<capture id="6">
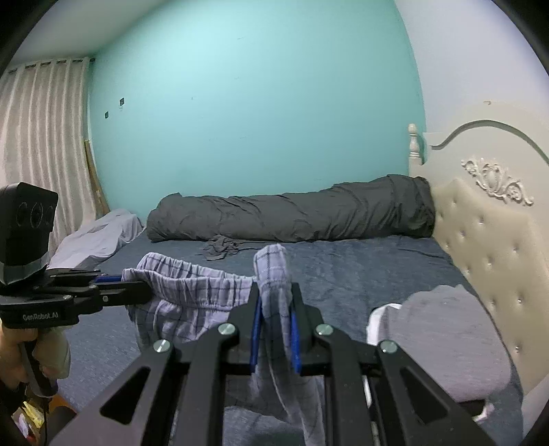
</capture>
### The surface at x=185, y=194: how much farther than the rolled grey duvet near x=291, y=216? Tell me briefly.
Close to 39.0 cm.

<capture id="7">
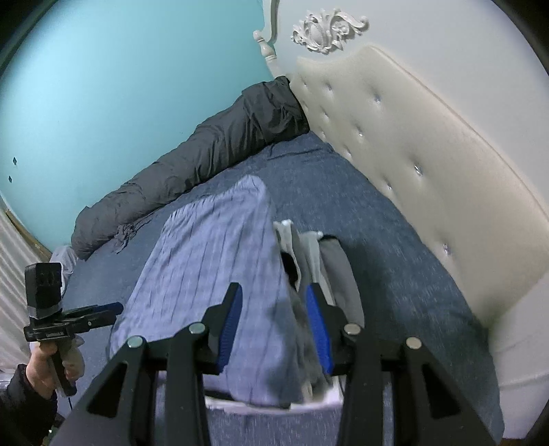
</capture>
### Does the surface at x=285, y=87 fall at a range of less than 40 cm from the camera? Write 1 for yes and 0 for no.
0

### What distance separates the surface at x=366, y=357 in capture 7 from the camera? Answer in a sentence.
I'd say 6.1 cm.

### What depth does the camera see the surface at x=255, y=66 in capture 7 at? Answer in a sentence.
The depth is 85.3 cm.

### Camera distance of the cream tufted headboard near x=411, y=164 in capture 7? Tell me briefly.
Looks like 27.3 cm.

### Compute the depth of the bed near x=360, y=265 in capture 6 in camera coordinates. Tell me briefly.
About 82.6 cm.

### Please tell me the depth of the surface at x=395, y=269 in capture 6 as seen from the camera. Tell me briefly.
Maybe 74.1 cm.

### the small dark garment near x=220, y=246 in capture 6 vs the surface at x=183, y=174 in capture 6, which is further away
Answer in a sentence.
The farther one is the surface at x=183, y=174 in capture 6.

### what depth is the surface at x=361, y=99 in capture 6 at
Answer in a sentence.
It's roughly 96.0 cm from the lens.

